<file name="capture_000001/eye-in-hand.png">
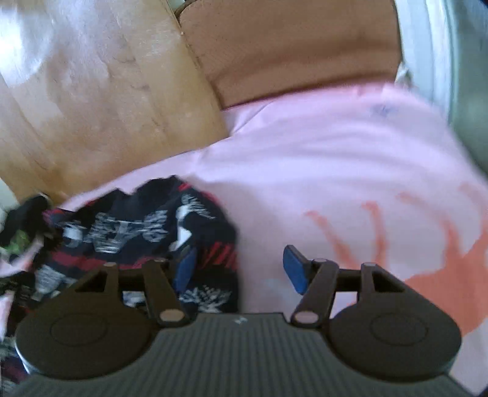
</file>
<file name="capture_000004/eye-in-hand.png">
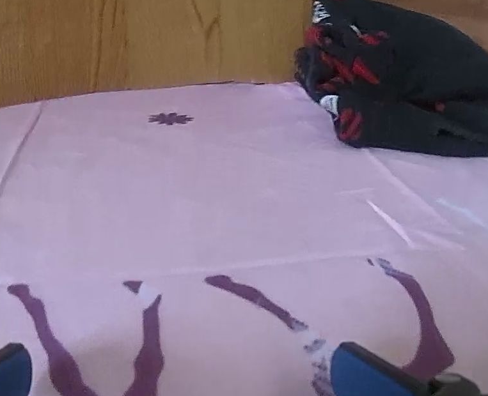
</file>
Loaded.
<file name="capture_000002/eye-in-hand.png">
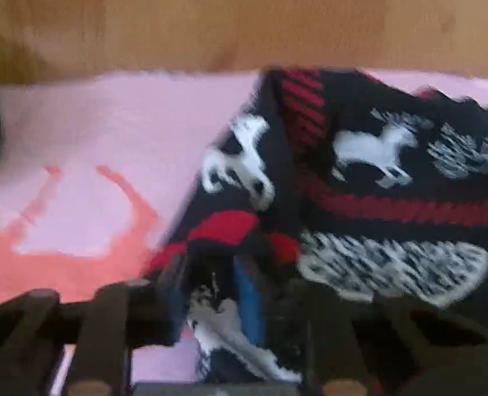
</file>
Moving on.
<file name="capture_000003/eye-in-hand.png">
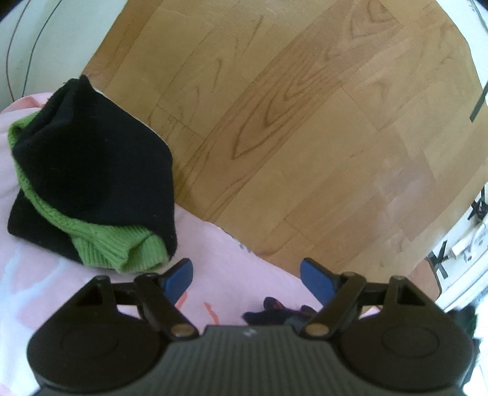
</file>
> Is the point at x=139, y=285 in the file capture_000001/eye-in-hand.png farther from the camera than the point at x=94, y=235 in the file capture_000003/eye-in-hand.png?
No.
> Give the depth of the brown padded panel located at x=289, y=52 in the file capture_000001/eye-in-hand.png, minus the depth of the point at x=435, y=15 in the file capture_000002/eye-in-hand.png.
-8.0 centimetres.
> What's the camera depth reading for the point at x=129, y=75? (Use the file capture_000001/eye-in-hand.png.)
Approximately 28.8 centimetres.
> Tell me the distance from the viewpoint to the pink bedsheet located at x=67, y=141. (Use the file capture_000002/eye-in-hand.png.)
Approximately 27.5 centimetres.
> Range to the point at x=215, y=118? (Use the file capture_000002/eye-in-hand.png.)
Approximately 31.1 centimetres.
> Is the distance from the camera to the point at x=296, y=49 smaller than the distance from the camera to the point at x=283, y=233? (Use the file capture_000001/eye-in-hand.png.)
No.
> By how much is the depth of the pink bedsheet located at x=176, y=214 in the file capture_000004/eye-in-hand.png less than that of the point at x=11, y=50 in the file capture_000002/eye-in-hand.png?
10.1 centimetres.
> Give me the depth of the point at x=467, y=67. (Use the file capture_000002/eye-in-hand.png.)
Approximately 41.6 centimetres.
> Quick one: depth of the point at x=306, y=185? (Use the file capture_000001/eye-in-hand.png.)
Approximately 21.0 centimetres.
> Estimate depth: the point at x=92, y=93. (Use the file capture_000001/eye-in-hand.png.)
Approximately 29.5 centimetres.
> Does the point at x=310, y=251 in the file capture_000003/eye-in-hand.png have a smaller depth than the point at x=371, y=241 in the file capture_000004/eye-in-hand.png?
No.
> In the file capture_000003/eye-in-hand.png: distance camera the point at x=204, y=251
Approximately 29.5 centimetres.
